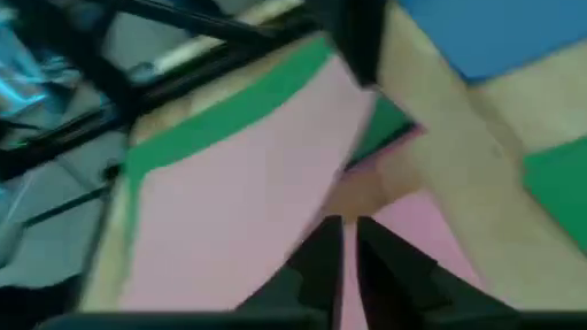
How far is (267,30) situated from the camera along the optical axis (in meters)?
0.54

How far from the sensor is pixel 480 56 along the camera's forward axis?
33.3 cm

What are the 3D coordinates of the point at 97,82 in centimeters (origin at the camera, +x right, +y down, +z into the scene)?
(-27.7, -11.7, 54.9)

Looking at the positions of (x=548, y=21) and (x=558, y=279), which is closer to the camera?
(x=558, y=279)

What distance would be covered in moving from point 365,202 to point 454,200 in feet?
0.21

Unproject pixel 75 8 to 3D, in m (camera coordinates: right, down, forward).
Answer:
(-0.283, -0.203, 0.507)

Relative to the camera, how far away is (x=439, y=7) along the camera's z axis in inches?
16.33

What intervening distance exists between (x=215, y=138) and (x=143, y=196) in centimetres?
10.4

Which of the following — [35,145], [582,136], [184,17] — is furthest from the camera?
[35,145]

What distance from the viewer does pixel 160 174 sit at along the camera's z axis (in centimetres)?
44.8

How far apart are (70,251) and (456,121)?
1.403 feet

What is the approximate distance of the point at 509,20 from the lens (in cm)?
34.8

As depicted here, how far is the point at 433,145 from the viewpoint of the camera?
0.29 meters

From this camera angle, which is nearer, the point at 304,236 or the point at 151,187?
the point at 304,236

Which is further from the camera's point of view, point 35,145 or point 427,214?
point 35,145

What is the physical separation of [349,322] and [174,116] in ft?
1.30

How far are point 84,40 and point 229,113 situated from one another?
0.23 metres

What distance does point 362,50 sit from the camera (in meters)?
0.19

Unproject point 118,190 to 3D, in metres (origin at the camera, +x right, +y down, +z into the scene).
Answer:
(-0.210, 0.031, 0.466)

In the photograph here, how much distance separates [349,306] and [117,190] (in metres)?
0.34

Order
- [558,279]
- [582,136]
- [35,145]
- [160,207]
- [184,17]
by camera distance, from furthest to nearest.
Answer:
[35,145]
[184,17]
[160,207]
[582,136]
[558,279]

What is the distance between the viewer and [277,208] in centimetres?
32.5

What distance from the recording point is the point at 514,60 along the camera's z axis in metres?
0.31
